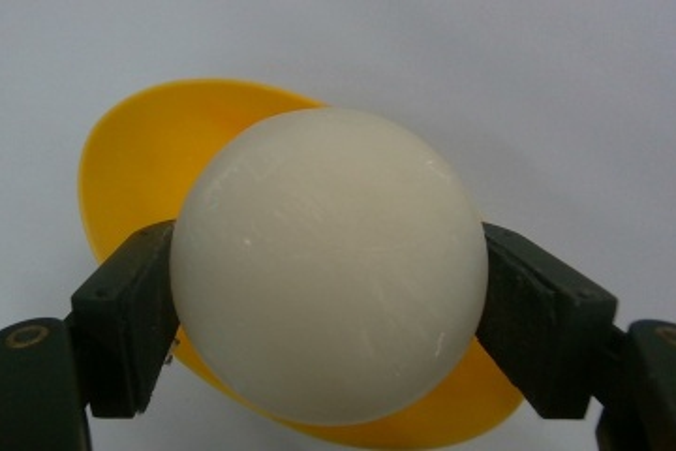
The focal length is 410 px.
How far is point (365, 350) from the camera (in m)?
0.074
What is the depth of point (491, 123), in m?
0.153
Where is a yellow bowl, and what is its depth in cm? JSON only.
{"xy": [160, 136], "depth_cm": 12.3}
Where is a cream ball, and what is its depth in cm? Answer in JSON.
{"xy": [329, 260], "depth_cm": 7.4}
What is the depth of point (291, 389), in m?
0.077
